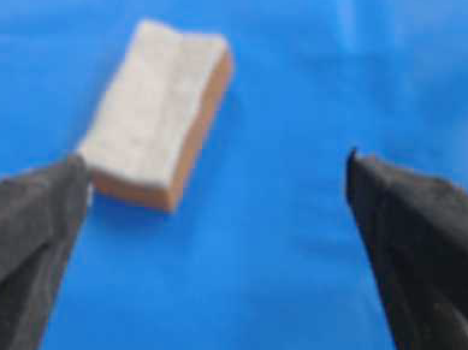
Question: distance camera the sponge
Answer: 42cm.

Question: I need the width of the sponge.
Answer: 6cm.

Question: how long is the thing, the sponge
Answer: 11cm.

